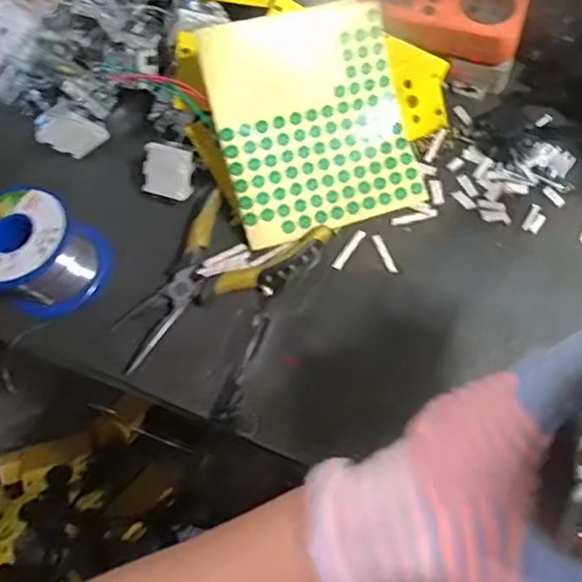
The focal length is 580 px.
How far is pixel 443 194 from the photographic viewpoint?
40.9 centimetres

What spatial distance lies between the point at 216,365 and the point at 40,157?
211 mm

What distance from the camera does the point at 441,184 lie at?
411mm

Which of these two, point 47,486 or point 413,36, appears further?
point 47,486

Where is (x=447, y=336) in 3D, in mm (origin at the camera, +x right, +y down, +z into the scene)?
(105, 29, 382)

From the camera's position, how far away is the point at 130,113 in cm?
47.8

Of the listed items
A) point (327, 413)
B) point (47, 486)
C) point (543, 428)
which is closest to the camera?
point (543, 428)

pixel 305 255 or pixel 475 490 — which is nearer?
pixel 475 490

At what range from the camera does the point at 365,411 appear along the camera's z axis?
0.383m

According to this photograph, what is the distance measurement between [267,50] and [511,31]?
17.9 cm

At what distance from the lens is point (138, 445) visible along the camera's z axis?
110.4 cm

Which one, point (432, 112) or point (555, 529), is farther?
point (432, 112)

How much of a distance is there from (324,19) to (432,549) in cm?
32.1

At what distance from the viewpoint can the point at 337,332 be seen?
0.392 meters

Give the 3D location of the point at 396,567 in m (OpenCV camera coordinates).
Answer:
(0.044, 0.104, 0.246)

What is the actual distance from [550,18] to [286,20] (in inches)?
8.60

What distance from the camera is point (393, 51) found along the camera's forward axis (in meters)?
0.392

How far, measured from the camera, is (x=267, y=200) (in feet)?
1.331

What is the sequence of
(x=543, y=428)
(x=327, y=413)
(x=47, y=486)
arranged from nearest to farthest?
(x=543, y=428) < (x=327, y=413) < (x=47, y=486)

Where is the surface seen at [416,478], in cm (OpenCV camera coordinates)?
(5.4, 7.6, 25.5)

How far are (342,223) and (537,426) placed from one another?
0.220 m

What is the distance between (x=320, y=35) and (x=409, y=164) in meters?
0.113

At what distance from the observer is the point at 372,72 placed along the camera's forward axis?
1.297 feet
